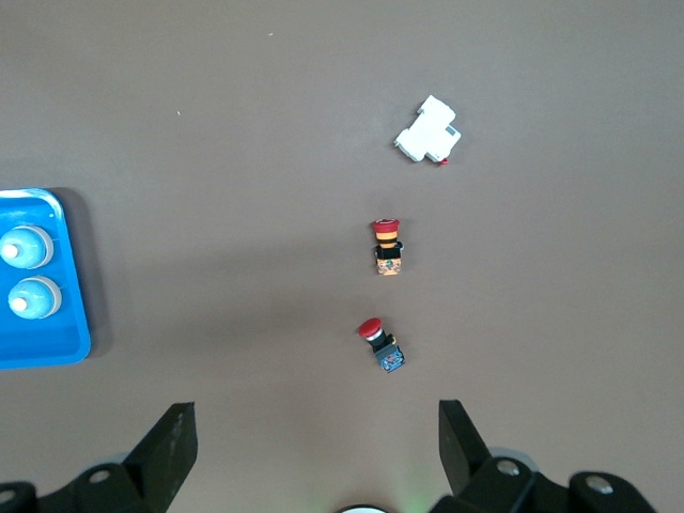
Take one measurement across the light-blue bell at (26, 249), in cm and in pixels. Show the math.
Physical size ≈ 6.1 cm
Opposite edges: (26, 226), (26, 268)
Apparent size = 268 − 226 = 42 px
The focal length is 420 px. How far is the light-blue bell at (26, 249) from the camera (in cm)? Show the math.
Depth = focal length × physical size ÷ apparent size = 420 × 6.1 ÷ 42 = 61.0 cm
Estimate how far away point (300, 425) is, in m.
0.663
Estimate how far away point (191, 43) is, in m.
0.558
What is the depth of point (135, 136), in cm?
58.2
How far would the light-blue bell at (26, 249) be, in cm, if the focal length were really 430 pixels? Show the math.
Depth = focal length × physical size ÷ apparent size = 430 × 6.1 ÷ 42 = 62.5 cm
